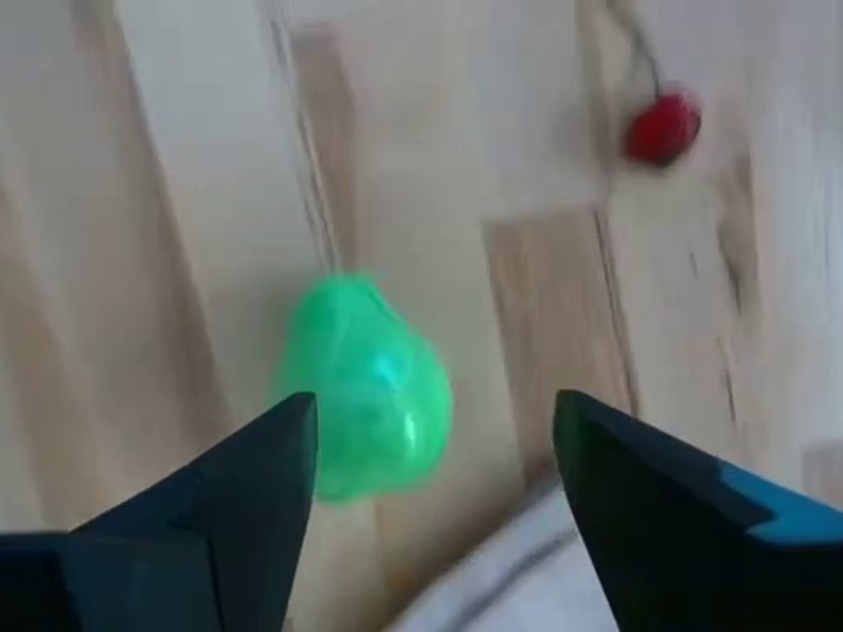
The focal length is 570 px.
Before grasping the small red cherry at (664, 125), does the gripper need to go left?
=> no
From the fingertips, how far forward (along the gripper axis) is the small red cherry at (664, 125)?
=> ~82 mm
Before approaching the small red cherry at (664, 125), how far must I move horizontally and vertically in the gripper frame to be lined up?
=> 73 mm to the right, then 50 mm up
